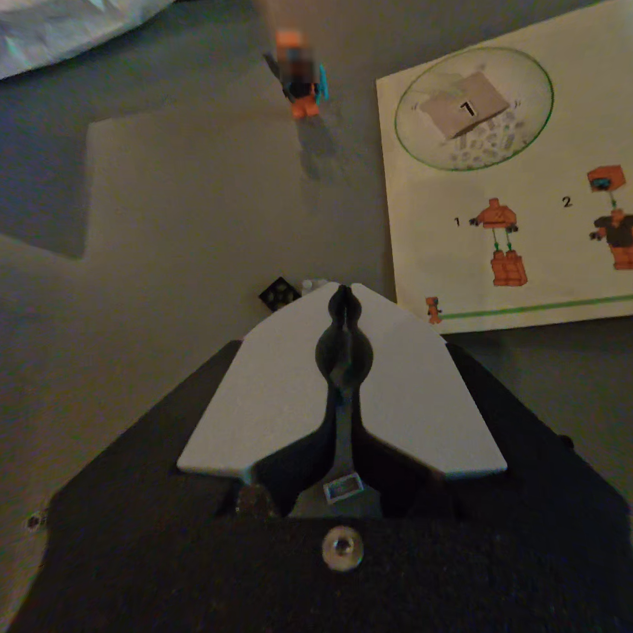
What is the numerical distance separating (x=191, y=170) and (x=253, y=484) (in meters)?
0.207

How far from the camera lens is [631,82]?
0.157 metres

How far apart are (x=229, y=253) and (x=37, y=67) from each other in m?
0.210

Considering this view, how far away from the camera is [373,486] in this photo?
7.5 centimetres

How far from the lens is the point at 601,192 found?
0.151 metres

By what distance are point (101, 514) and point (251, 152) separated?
0.679 feet

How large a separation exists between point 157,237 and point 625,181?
0.802ft

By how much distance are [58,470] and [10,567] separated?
3.9 cm

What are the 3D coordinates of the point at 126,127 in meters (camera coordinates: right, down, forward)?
(-0.123, -0.126, 0.239)

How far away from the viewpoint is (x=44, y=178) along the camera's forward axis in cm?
23.4

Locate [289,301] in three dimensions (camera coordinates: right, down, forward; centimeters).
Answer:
(-1.2, -0.8, 18.0)

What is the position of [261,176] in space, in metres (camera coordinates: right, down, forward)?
(-0.032, -0.085, 0.210)

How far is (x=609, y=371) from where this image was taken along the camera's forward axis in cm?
14.5

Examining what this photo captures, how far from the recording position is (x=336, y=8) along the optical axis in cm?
24.9

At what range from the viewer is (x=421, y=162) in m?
0.188

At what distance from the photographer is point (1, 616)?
6.16 inches

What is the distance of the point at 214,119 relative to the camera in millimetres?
231

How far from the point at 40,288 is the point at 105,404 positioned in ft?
0.268
